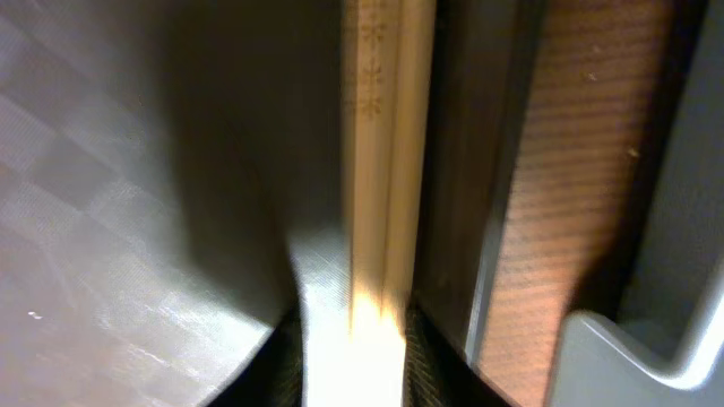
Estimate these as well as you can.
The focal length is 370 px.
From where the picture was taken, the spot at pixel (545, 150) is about 9.1 centimetres away.
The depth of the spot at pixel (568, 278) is 10.9 centimetres.
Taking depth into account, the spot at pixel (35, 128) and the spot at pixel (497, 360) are 13.6 centimetres apart.
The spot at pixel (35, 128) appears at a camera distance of 7.2 centimetres.
